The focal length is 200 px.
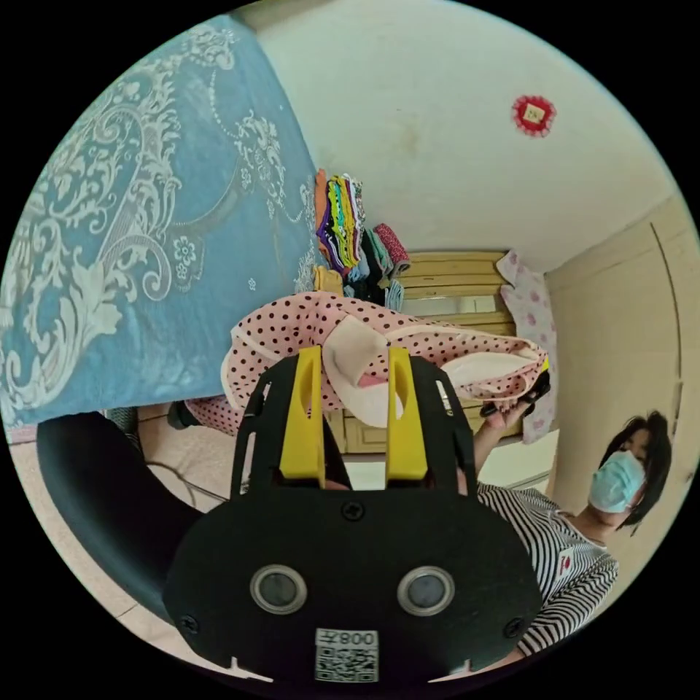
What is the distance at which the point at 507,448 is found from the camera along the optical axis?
68.15 inches

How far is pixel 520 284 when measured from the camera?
1.75 meters

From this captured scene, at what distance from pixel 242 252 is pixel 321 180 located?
904mm

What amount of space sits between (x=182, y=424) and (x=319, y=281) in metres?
0.85

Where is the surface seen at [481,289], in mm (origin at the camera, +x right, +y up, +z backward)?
(1365, 702, -1836)

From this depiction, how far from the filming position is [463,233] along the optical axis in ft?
5.21

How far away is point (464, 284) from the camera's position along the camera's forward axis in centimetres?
185.1

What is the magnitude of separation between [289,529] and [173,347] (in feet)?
0.93

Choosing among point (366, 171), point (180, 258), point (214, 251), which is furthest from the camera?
point (366, 171)

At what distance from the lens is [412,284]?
6.283 ft

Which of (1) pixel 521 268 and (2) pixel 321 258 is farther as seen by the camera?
(1) pixel 521 268

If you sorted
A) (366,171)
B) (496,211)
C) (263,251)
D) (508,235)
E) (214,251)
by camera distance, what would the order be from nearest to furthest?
1. (214,251)
2. (263,251)
3. (366,171)
4. (496,211)
5. (508,235)

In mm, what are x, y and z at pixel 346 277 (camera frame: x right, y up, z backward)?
(-36, 560, -1387)

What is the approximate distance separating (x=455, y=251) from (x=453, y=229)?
0.43 m

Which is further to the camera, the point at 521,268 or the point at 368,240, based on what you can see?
the point at 521,268

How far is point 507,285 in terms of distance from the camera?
5.769 ft

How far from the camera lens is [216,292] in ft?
0.93

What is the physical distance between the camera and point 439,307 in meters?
1.92

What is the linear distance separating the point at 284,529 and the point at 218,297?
1.147 ft

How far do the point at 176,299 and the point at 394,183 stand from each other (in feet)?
4.74

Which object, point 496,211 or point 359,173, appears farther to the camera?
point 496,211

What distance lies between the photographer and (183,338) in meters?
0.22

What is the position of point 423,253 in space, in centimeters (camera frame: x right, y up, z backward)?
(75.6, 109.1, -193.4)
